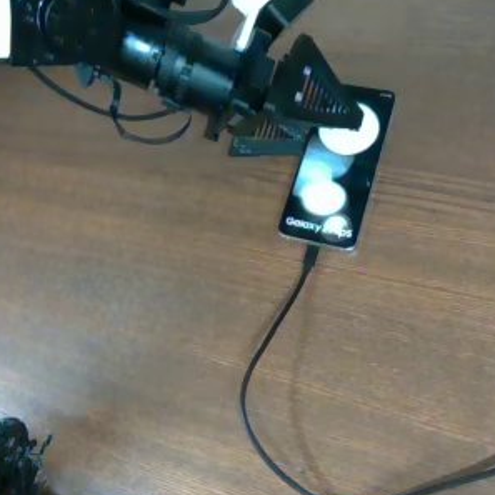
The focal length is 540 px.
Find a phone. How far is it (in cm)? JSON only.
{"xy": [327, 199], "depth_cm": 49.0}
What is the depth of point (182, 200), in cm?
54.0
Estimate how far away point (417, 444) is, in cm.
39.6
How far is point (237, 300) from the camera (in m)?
0.480
